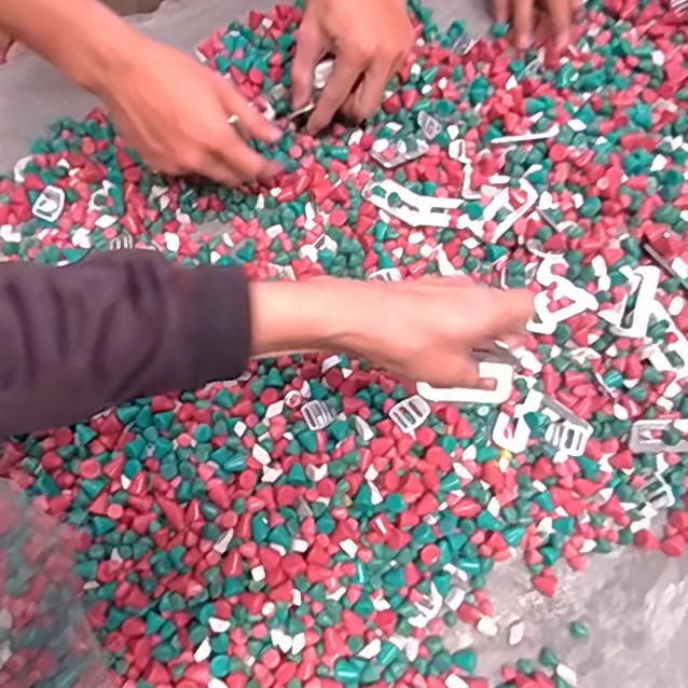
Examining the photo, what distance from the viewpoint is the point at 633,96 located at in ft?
1.804

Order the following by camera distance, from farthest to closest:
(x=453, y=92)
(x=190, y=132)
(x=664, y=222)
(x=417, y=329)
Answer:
(x=453, y=92) → (x=664, y=222) → (x=190, y=132) → (x=417, y=329)

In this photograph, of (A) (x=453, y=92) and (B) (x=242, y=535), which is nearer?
(B) (x=242, y=535)

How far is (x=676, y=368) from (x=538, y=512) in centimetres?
14.9

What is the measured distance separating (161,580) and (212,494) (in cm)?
6.8

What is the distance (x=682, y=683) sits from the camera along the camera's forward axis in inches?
17.53

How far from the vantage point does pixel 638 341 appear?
18.56 inches

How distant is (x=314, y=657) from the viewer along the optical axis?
0.430m

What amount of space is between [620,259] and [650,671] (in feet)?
0.994

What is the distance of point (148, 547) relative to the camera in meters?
0.452

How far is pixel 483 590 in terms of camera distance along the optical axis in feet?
1.508

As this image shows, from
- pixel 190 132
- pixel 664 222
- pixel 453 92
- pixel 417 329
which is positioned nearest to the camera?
pixel 417 329

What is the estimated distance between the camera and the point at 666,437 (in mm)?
460

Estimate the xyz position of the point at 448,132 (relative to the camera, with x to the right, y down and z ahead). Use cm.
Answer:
(9.1, -18.6, 54.8)

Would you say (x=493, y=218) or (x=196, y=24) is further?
(x=196, y=24)

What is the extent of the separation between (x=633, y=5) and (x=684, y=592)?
0.518 meters

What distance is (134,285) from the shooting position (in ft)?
0.933

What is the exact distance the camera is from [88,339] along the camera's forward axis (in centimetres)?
27.3

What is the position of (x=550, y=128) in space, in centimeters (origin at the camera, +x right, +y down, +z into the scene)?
(17.5, -18.2, 52.7)

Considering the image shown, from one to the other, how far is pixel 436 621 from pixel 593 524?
0.139 meters

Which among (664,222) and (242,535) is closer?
(242,535)

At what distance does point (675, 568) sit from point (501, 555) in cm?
13.1

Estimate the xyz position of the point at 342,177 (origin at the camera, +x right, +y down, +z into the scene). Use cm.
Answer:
(-0.1, -14.4, 53.8)
